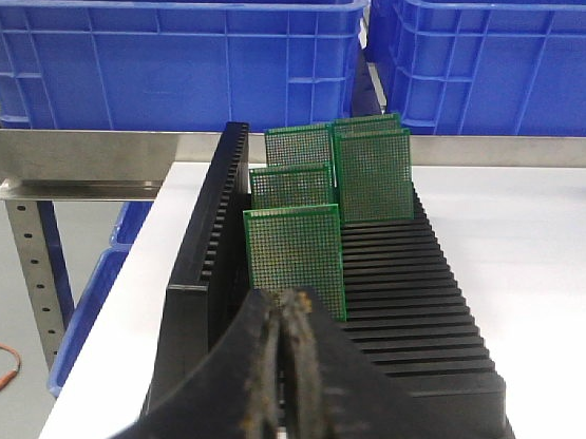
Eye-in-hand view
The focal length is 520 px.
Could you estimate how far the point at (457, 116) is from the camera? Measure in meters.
0.595 meters
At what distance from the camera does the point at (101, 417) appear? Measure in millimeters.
300 millimeters
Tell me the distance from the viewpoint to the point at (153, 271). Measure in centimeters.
41.9 centimeters
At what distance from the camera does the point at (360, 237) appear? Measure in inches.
16.4 inches
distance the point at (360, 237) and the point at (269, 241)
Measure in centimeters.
11.3 centimeters
